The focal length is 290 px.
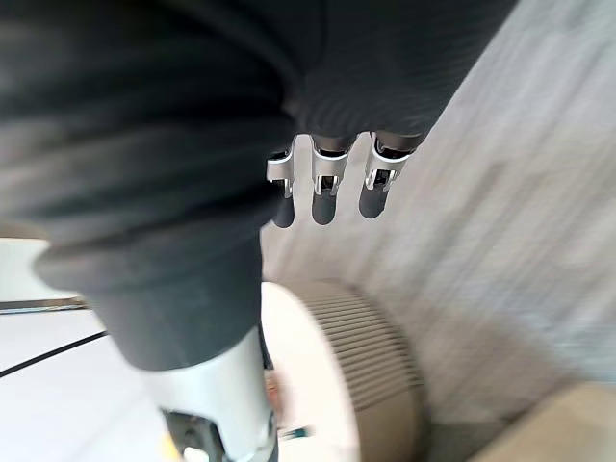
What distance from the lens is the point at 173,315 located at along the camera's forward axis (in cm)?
6.0

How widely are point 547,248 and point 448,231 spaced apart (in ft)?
0.615

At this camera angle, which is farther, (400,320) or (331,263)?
(331,263)

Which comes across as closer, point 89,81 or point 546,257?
point 89,81

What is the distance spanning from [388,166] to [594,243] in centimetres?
55.4

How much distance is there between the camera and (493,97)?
592 mm

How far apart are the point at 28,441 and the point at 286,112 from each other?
128.7cm

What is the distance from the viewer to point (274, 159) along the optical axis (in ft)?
0.434

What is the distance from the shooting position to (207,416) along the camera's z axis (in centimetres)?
6.8

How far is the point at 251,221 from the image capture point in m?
0.063

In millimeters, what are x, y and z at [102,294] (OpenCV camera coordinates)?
(-37, 10, 55)

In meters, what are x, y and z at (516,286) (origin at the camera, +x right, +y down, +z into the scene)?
(0.422, 0.084, 0.567)

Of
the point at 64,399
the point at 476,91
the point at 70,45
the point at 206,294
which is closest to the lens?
the point at 70,45

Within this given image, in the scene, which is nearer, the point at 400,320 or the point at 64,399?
the point at 400,320

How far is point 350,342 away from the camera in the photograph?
2.108 ft

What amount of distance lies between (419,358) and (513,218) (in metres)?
0.403

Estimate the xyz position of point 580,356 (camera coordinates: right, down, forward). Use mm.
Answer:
(479, 193, 488)

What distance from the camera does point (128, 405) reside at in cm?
101.1

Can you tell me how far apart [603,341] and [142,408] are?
1.252m

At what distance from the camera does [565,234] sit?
50.4 centimetres

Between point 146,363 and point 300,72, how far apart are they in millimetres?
71

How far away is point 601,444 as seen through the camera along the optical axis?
0.316m

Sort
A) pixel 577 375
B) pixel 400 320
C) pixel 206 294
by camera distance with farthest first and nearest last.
pixel 400 320 → pixel 577 375 → pixel 206 294
